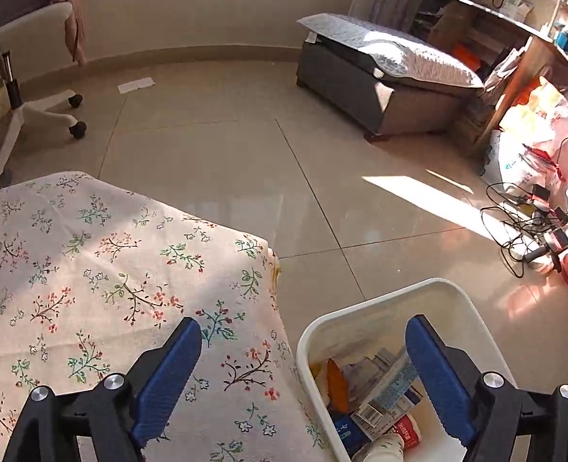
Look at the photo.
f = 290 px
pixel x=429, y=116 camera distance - 1044 mm
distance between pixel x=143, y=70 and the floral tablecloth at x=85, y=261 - 1462 mm
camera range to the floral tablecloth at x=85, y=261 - 269 mm
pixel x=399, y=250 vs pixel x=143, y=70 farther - pixel x=143, y=70
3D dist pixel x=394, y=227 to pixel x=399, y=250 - 77 mm
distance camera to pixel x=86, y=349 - 204 mm
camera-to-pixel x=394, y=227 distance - 751 mm
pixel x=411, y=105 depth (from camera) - 943 mm
